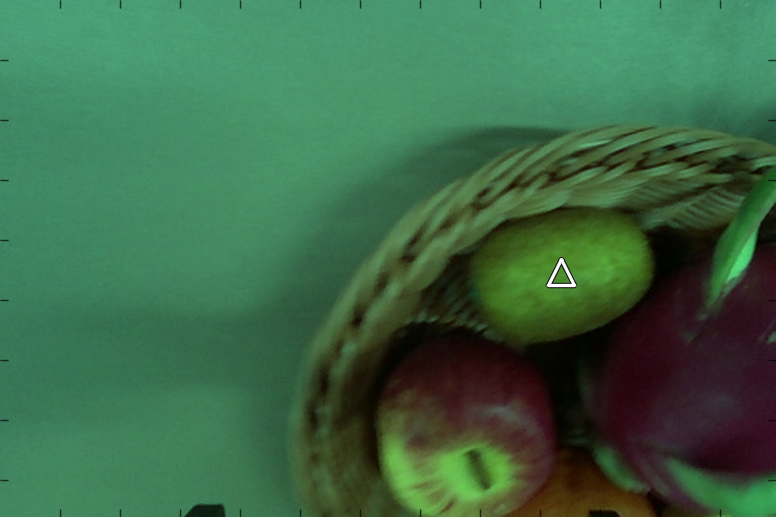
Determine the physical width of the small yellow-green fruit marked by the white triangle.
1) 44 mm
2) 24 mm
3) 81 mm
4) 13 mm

1) 44 mm

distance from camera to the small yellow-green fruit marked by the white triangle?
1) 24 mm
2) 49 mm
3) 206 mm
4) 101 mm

3) 206 mm

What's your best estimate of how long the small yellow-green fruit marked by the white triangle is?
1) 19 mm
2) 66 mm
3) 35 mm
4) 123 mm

2) 66 mm

